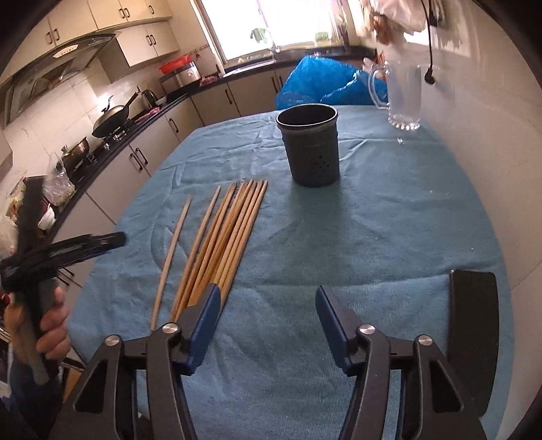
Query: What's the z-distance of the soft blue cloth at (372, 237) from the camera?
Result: 21.3 cm.
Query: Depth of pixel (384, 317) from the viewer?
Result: 15.8 cm.
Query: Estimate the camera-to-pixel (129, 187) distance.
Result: 96.9 cm.
